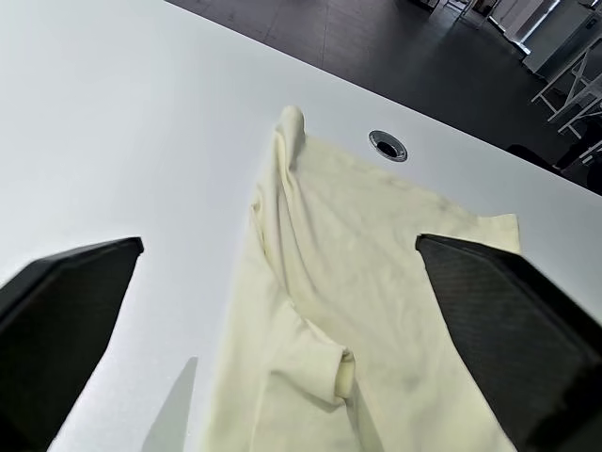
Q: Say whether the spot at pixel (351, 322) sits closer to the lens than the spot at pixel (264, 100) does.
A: Yes.
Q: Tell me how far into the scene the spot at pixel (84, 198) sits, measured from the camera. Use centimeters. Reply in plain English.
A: The spot at pixel (84, 198) has a depth from the camera of 19.5 cm.
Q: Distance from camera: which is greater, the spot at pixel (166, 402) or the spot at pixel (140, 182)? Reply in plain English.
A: Of the spot at pixel (166, 402) and the spot at pixel (140, 182), the camera is farther from the spot at pixel (140, 182).
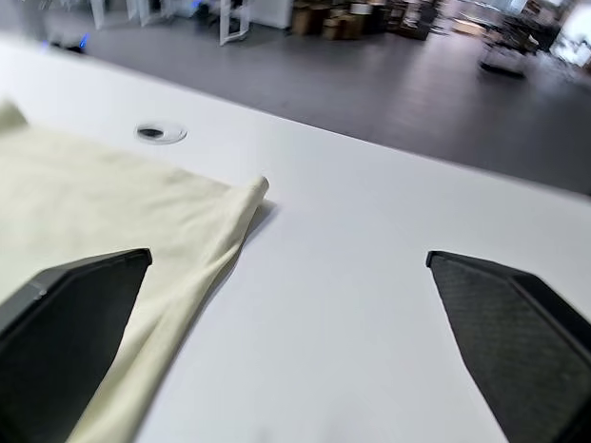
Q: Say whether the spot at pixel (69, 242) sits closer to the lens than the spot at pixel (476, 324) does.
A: No.
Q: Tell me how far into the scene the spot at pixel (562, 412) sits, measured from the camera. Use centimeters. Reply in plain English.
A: The spot at pixel (562, 412) has a depth from the camera of 4.8 cm.
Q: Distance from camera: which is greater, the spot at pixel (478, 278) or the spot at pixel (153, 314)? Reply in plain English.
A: Of the spot at pixel (478, 278) and the spot at pixel (153, 314), the camera is farther from the spot at pixel (153, 314).
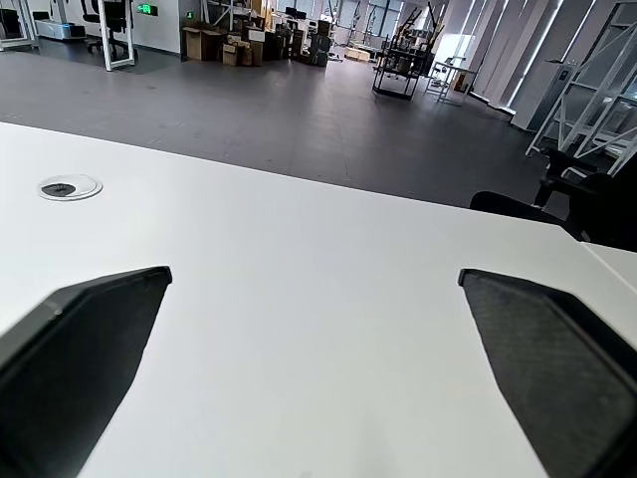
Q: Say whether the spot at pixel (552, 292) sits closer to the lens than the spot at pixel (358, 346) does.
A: Yes.
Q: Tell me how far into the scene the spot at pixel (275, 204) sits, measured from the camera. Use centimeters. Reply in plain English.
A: The spot at pixel (275, 204) has a depth from the camera of 38.3 cm.
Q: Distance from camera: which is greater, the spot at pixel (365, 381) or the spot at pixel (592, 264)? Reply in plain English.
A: Of the spot at pixel (365, 381) and the spot at pixel (592, 264), the camera is farther from the spot at pixel (592, 264).
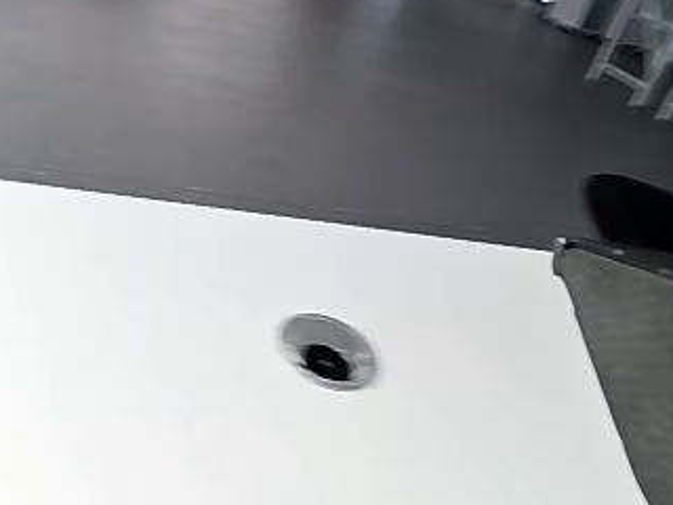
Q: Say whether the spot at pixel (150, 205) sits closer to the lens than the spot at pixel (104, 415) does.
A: No.
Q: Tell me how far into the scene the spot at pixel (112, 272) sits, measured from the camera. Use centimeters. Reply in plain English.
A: The spot at pixel (112, 272) has a depth from the camera of 37.6 cm.
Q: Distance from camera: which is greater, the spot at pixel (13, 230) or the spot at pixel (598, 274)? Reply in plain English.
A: Of the spot at pixel (13, 230) and the spot at pixel (598, 274), the camera is farther from the spot at pixel (13, 230).
